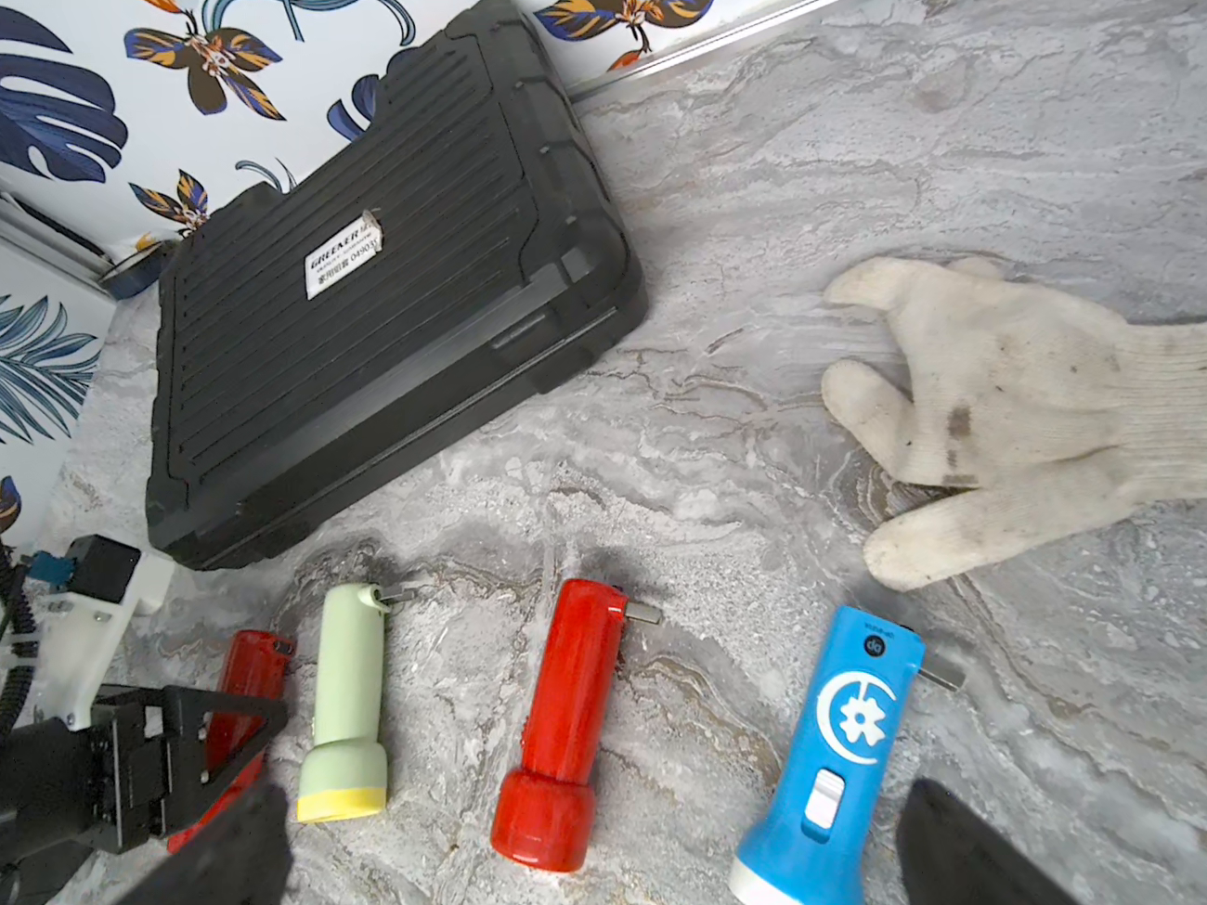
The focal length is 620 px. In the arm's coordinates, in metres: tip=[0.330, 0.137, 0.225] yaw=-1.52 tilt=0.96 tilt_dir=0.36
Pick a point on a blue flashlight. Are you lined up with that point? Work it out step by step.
Blue flashlight: pixel (832, 766)
Going straight down, the gripper lands at: (789, 793)
Gap right in the picture ≈ 0.017 m
Gap up in the picture ≈ 0.009 m
Picture right, in the arm's axes = (cos(yaw), sin(yaw)) = (cos(-1.52), sin(-1.52)) = (0.051, -0.999)
Picture up, in the arm's axes = (-sin(yaw), cos(yaw)) = (0.999, 0.051)
Move = gap right · picture right + gap up · picture up = 0.017 · (0.051, -0.999) + 0.009 · (0.999, 0.051) = (0.010, -0.017) m
Target = tip + move = (0.330, 0.137) + (0.010, -0.017) = (0.340, 0.120) m
Distance to move = √(0.010² + (-0.017)²) = 0.01972 m
Lined up (within 0.02 m)? 0.01972 < 0.02, so yes
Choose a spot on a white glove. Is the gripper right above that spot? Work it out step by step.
White glove: pixel (1055, 413)
Going straight down, the gripper lands at: (789, 793)
Gap right in the picture ≈ 0.126 m
Gap up in the picture ≈ 0.138 m
Picture right, in the arm's axes = (cos(yaw), sin(yaw)) = (cos(-1.52), sin(-1.52)) = (0.051, -0.999)
Picture up, in the arm's axes = (-sin(yaw), cos(yaw)) = (0.999, 0.051)
Move = gap right · picture right + gap up · picture up = 0.126 · (0.051, -0.999) + 0.138 · (0.999, 0.051) = (0.144, -0.119) m
Target = tip + move = (0.330, 0.137) + (0.144, -0.119) = (0.474, 0.018) m
Distance to move = √(0.144² + (-0.119)²) = 0.187 m
Lined up (within 0.02 m)? 0.187 ≥ 0.02, so no
